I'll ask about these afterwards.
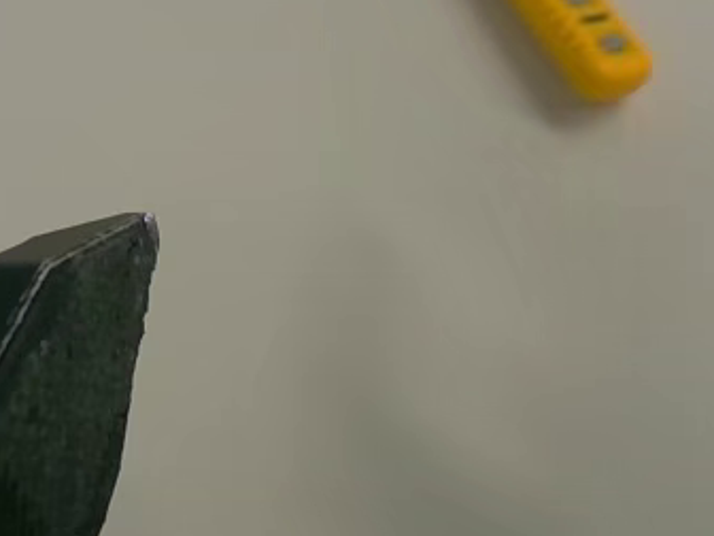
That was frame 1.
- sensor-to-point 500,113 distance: 0.180 m
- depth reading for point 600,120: 0.174 m
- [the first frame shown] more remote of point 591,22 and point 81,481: point 591,22
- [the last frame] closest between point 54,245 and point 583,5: point 54,245
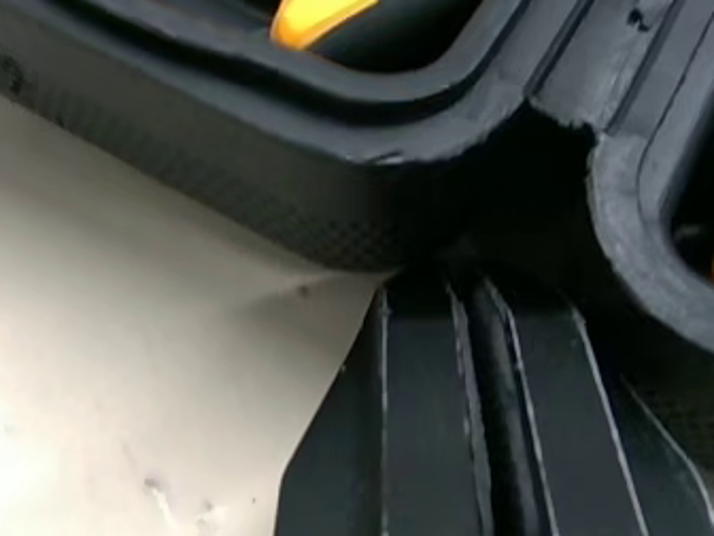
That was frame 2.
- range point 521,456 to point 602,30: 0.045 m
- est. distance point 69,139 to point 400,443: 0.070 m
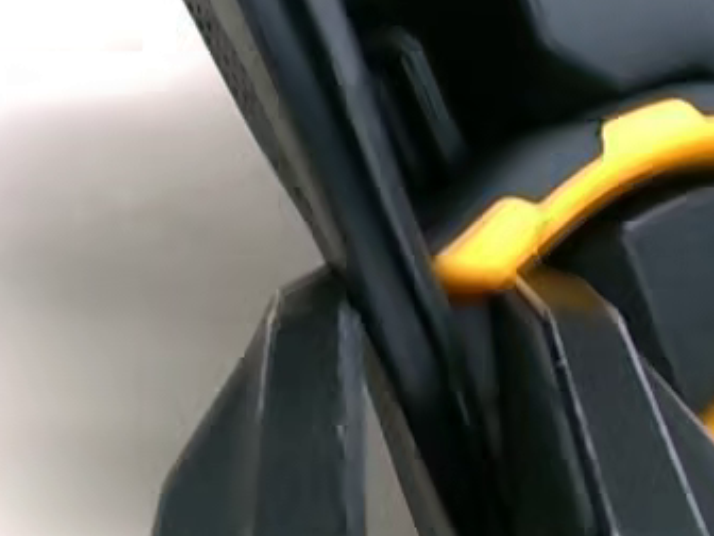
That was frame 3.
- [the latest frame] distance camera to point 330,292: 0.080 m
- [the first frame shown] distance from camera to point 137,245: 0.095 m
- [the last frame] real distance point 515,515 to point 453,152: 0.040 m
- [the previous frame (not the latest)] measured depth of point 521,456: 0.060 m
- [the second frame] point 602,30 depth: 0.083 m
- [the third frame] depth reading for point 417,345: 0.080 m
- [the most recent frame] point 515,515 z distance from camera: 0.075 m
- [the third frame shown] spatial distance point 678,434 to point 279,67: 0.046 m
